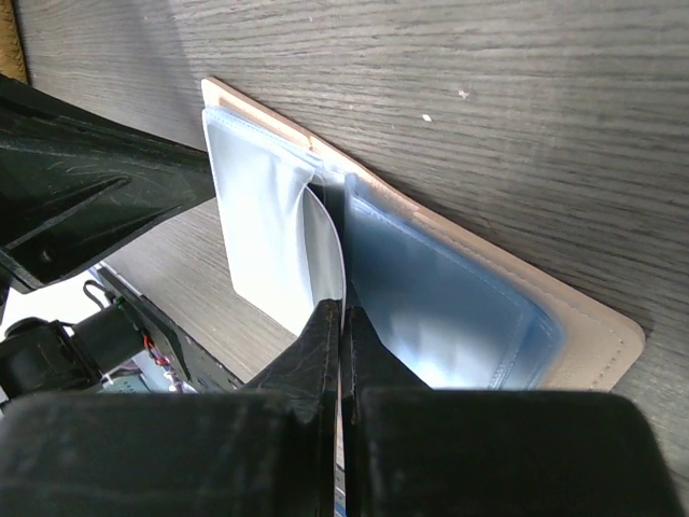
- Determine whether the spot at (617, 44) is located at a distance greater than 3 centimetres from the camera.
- yes
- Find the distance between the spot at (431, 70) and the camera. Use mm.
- 101 millimetres
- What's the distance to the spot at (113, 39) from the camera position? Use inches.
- 8.6 inches
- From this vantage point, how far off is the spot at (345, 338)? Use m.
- 0.113 metres
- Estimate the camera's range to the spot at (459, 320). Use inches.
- 4.9 inches
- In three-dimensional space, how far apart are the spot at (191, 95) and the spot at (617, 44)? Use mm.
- 159 millimetres
